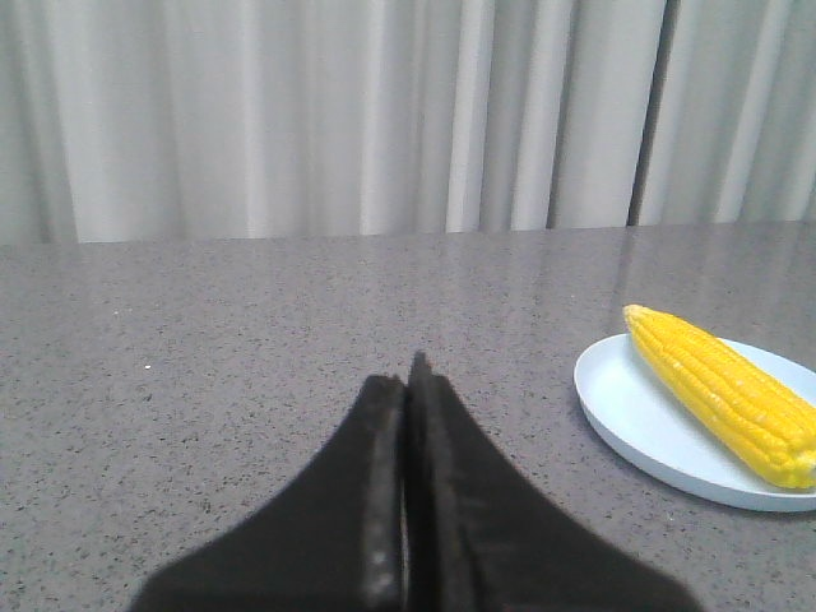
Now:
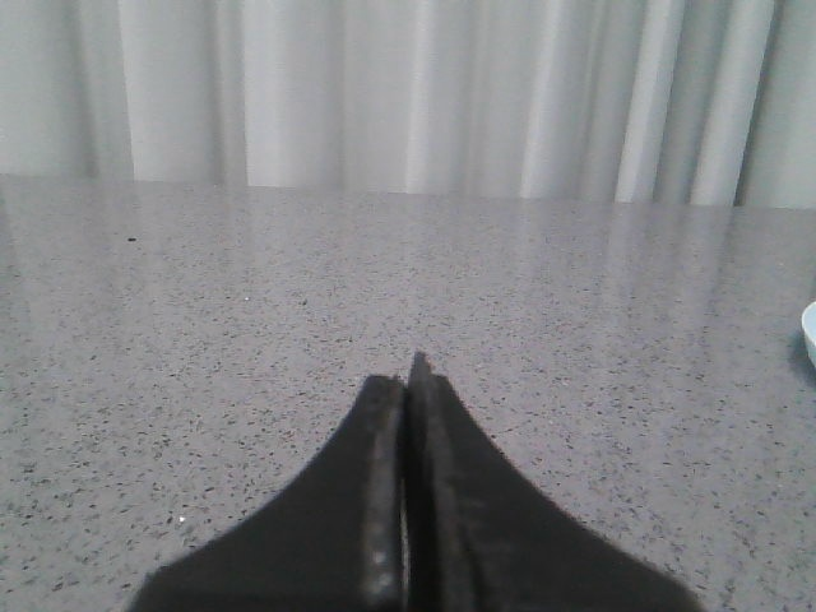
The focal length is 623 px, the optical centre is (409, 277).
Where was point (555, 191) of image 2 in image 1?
[391, 226]
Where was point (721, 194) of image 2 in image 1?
[532, 219]
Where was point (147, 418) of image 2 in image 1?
[0, 564]
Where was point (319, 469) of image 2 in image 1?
on the gripper
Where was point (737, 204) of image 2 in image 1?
[549, 227]
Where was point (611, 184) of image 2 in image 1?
[440, 216]
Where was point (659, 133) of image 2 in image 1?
[477, 170]
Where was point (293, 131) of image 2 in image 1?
[125, 187]
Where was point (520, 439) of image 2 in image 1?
hidden
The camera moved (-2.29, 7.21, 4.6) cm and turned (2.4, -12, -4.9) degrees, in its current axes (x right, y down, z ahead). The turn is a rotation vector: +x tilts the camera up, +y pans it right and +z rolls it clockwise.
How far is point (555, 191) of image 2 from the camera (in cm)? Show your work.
Match in image 1: (391, 226)
Lens distortion: small
With the camera's turn undone = (391, 226) rotated by (-2.4, 12, 4.9) degrees = (526, 256)
Shift in y = 256 - 191 = 65 px
Pixels from centre = 256 - 277 = -21 px
Depth = (focal length * move down - pixels from centre * move ahead) / shift = (623 * 7.21 - (-21) * 4.6) / 65 = (4491.83 - (-96.6)) / 65 = 4588.43 / 65 = 70.6 cm
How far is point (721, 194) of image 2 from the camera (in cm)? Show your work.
Match in image 1: (532, 219)
Lens distortion: small
With the camera's turn undone = (532, 219) rotated by (-2.4, 12, 4.9) degrees = (679, 260)
Shift in y = 260 - 194 = 66 px
Pixels from centre = 260 - 277 = -17 px
Depth = (focal length * move down - pixels from centre * move ahead) / shift = (623 * 7.21 - (-17) * 4.6) / 66 = (4491.83 - (-78.2)) / 66 = 4570.03 / 66 = 69.2 cm
